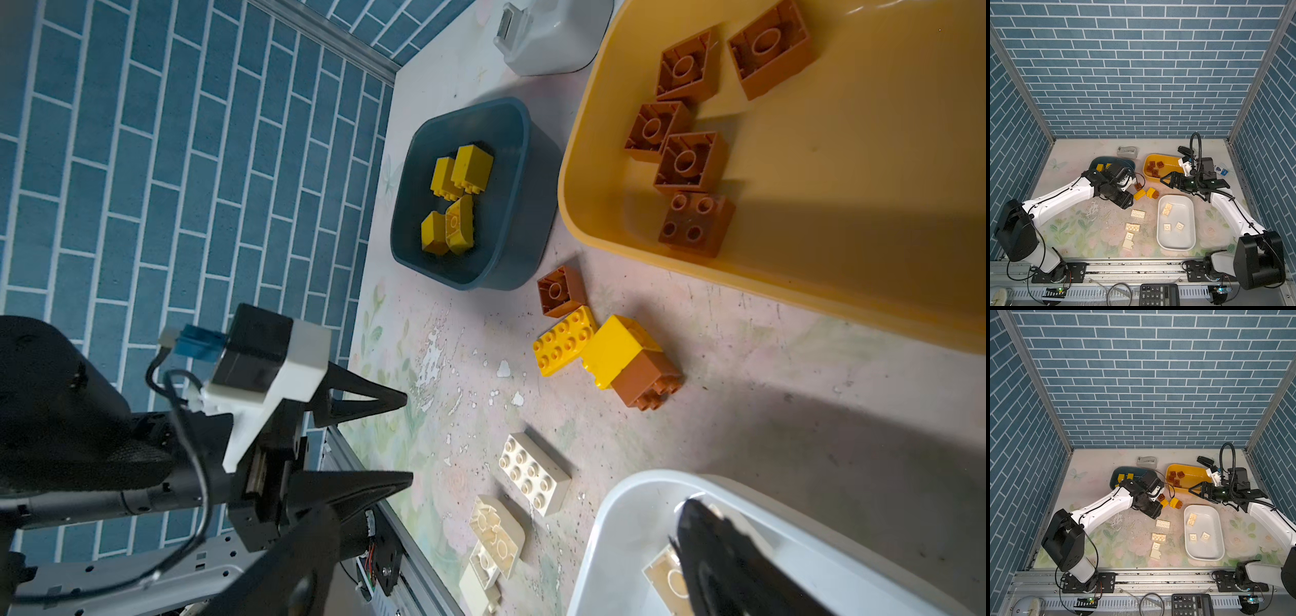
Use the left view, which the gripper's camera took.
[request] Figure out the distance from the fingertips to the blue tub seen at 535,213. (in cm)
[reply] around 26.1 cm
